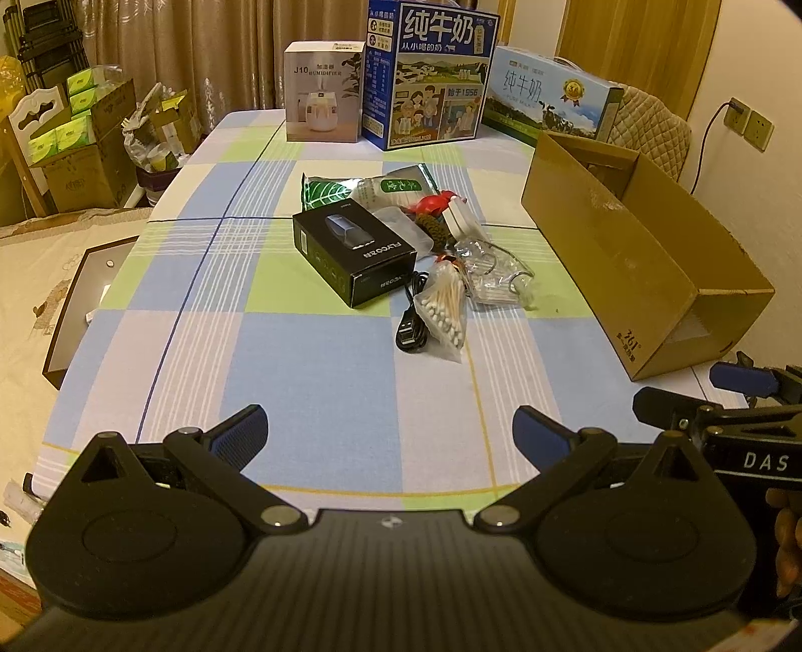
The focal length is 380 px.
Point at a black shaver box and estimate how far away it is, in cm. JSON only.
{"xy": [354, 256], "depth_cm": 35.7}
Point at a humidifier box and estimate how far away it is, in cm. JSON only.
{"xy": [324, 93], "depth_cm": 55.7}
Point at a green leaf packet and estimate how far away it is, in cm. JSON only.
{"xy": [326, 191], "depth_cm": 45.8}
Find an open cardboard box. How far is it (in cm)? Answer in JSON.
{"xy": [637, 271], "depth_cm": 31.4}
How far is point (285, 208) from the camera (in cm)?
48.3
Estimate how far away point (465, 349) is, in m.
0.349
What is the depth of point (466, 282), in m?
0.387
